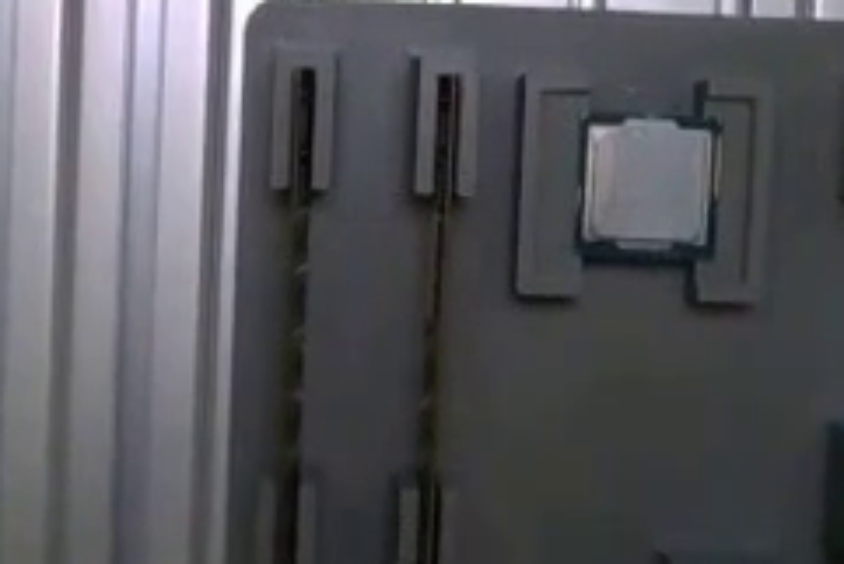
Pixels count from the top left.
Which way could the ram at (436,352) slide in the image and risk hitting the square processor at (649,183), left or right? right
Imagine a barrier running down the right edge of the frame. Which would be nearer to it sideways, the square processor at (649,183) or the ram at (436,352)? the square processor
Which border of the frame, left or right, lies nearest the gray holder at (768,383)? right
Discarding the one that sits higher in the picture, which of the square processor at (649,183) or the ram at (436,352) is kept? the ram
